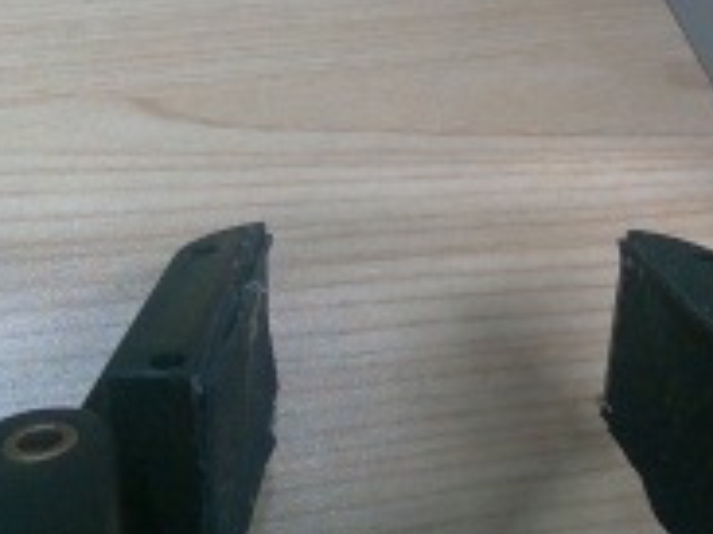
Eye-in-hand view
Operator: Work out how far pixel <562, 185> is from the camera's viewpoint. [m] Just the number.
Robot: 0.134
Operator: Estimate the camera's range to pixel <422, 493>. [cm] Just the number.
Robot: 10.6
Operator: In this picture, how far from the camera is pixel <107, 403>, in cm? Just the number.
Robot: 7.0
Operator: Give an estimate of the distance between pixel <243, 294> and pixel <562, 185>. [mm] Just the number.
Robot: 68
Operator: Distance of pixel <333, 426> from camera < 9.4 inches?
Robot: Yep.
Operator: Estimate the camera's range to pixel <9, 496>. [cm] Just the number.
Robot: 6.2
